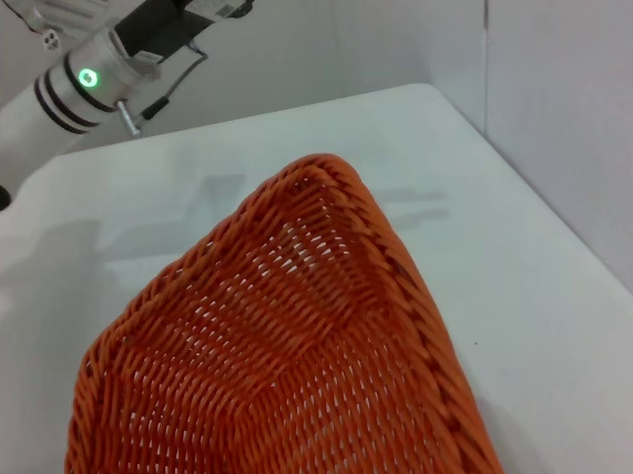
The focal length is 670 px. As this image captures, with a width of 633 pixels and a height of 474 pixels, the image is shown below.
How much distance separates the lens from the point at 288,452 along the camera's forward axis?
0.411 m

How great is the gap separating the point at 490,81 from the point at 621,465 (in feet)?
1.343

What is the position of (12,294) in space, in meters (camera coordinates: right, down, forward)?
(-0.271, 0.051, 0.611)

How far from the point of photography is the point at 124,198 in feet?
2.387

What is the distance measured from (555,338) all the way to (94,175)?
1.784ft

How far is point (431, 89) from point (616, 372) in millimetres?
493

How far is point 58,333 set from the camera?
55.4cm

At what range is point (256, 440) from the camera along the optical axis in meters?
0.429

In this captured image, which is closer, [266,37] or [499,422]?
[499,422]

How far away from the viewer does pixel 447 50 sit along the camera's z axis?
2.527 feet

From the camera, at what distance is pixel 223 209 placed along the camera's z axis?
0.679 m

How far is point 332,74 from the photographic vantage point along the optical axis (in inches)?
39.43

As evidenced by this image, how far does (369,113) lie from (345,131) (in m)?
0.051

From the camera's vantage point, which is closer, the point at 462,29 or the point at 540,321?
the point at 540,321

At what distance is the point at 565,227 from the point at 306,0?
52.9 centimetres

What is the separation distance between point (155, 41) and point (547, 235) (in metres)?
0.352

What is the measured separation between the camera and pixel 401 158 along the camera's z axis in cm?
71.2

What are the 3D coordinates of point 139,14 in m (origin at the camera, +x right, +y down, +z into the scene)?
(-0.130, -0.164, 0.504)

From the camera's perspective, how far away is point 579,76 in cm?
50.2

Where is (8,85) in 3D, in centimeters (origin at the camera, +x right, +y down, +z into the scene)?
(-41.2, -20.2, 91.9)

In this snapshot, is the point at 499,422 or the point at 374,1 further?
the point at 374,1
